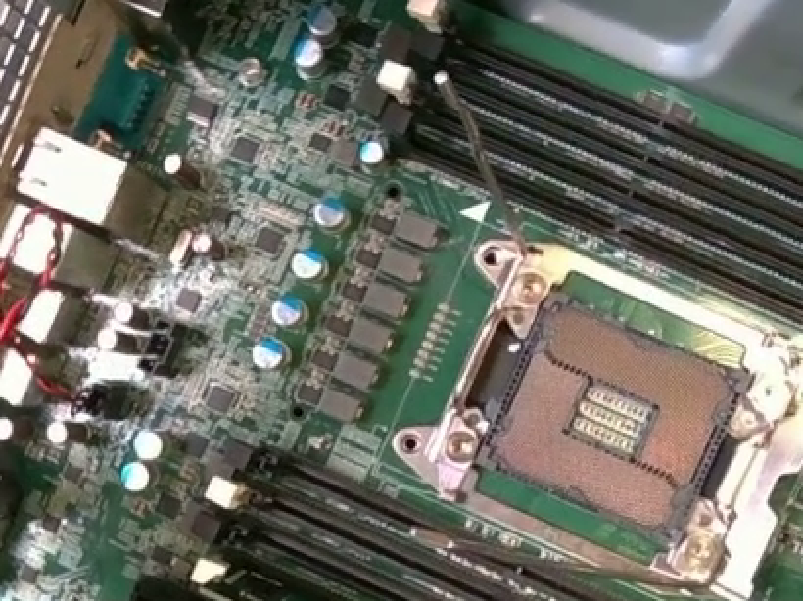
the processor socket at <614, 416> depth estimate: 0.211 metres
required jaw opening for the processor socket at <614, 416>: 0.058 metres
